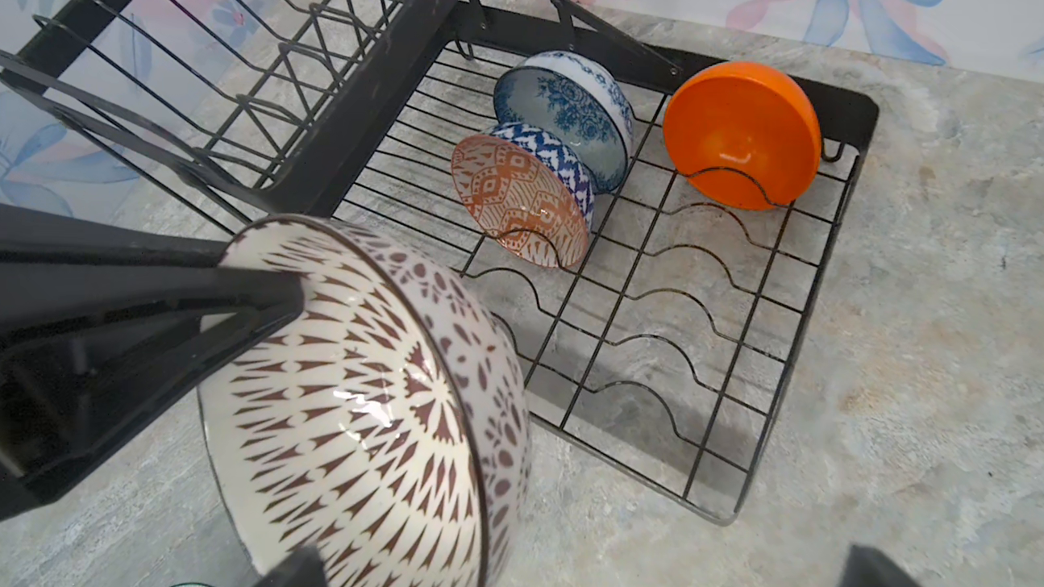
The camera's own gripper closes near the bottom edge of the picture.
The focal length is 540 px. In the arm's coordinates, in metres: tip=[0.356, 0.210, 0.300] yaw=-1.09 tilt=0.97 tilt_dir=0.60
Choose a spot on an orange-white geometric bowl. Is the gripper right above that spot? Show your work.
Orange-white geometric bowl: at (515, 193)
Where the gripper would land: (662, 575)
Offset right in the picture ≈ -0.096 m
Offset up in the picture ≈ 0.257 m
Picture right, in the arm's axes = (cos(yaw), sin(yaw)) = (cos(-1.09), sin(-1.09)) = (0.462, -0.887)
Picture up, in the arm's axes = (-sin(yaw), cos(yaw)) = (0.887, 0.462)
Move = offset right × picture right + offset up × picture up = -0.096 × (0.462, -0.887) + 0.257 × (0.887, 0.462) = (0.184, 0.204) m
Target = tip + move = (0.356, 0.210) + (0.184, 0.204) = (0.540, 0.414) m
Distance to move = √(0.184² + 0.204²) = 0.275 m
Lined up (within 0.02 m)? 0.275 ≥ 0.02, so no
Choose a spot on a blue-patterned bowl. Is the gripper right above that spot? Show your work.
Blue-patterned bowl: at (563, 108)
Where the gripper would land: (662, 575)
Offset right in the picture ≈ -0.053 m
Offset up in the picture ≈ 0.323 m
Picture right, in the arm's axes = (cos(yaw), sin(yaw)) = (cos(-1.09), sin(-1.09)) = (0.462, -0.887)
Picture up, in the arm's axes = (-sin(yaw), cos(yaw)) = (0.887, 0.462)
Move = offset right × picture right + offset up × picture up = -0.053 × (0.462, -0.887) + 0.323 × (0.887, 0.462) = (0.262, 0.196) m
Target = tip + move = (0.356, 0.210) + (0.262, 0.196) = (0.618, 0.406) m
Distance to move = √(0.262² + 0.196²) = 0.327 m
Lined up (within 0.02 m)? 0.327 ≥ 0.02, so no
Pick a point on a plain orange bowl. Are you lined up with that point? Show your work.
Plain orange bowl: at (741, 136)
Where the gripper would land: (662, 575)
Offset right in the picture ≈ 0.081 m
Offset up in the picture ≈ 0.264 m
Picture right, in the arm's axes = (cos(yaw), sin(yaw)) = (cos(-1.09), sin(-1.09)) = (0.462, -0.887)
Picture up, in the arm's axes = (-sin(yaw), cos(yaw)) = (0.887, 0.462)
Move = offset right × picture right + offset up × picture up = 0.081 × (0.462, -0.887) + 0.264 × (0.887, 0.462) = (0.272, 0.050) m
Target = tip + move = (0.356, 0.210) + (0.272, 0.050) = (0.628, 0.260) m
Distance to move = √(0.272² + 0.050²) = 0.277 m
Lined up (within 0.02 m)? 0.277 ≥ 0.02, so no
